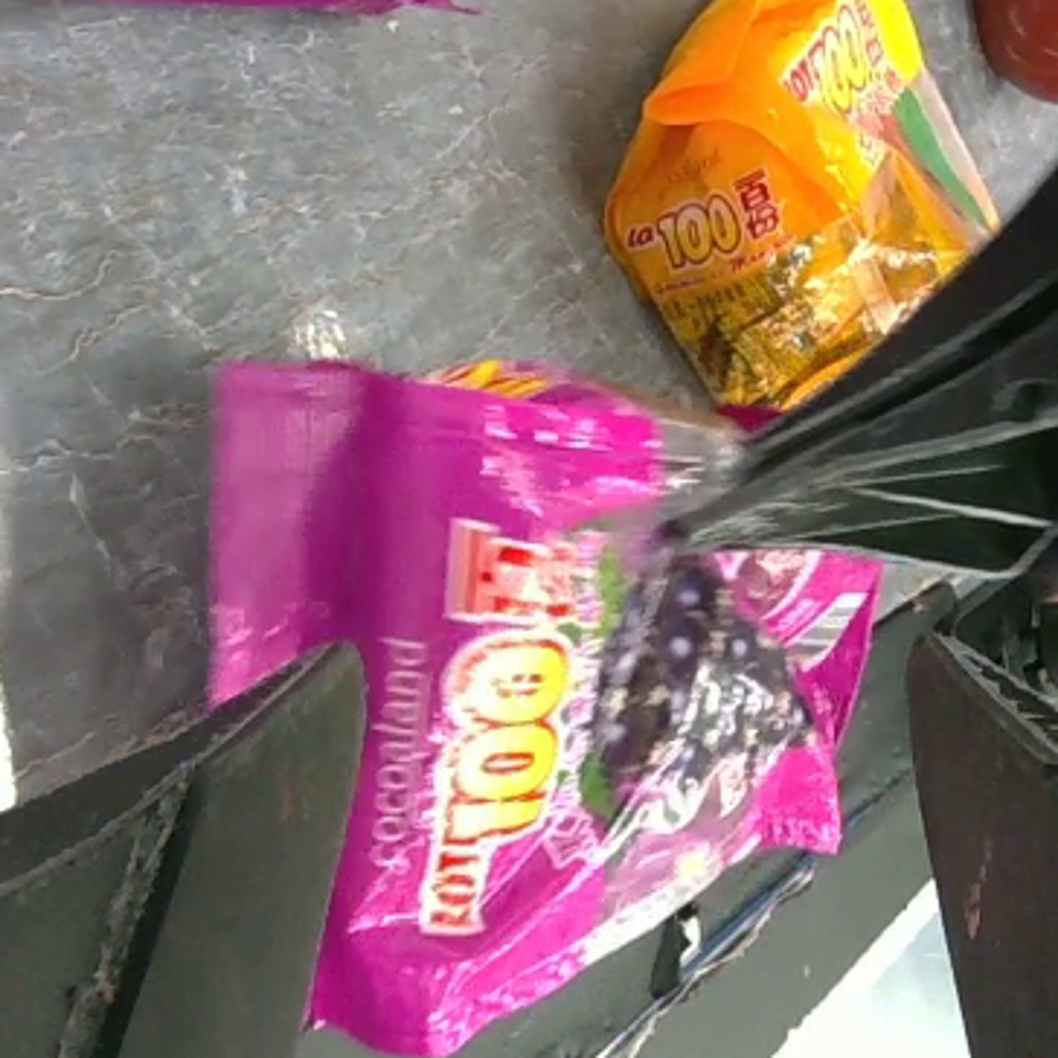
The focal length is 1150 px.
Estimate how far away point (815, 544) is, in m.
0.255
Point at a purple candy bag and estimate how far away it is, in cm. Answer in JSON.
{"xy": [399, 518], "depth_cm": 19.3}
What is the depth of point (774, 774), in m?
0.277
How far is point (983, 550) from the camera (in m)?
0.261
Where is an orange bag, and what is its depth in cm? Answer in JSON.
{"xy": [797, 193], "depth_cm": 31.6}
